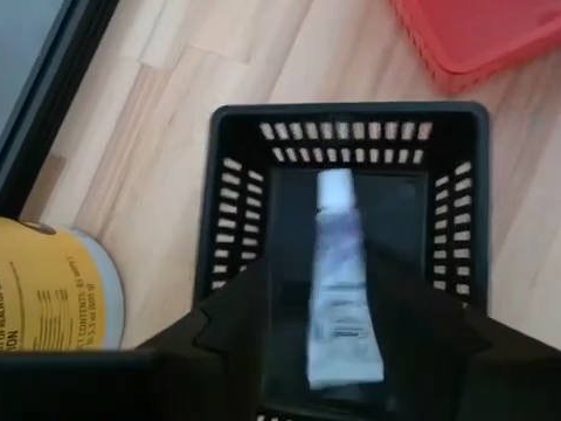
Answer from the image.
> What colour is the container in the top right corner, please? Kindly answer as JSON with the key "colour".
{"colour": "red"}
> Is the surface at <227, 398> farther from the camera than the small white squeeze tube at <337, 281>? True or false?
False
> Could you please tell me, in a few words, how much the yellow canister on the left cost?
Sorry, I can't tell its price.
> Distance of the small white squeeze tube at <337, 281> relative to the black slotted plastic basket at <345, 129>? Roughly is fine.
0.07 m
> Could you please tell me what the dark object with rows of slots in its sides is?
It is a plastic basket.
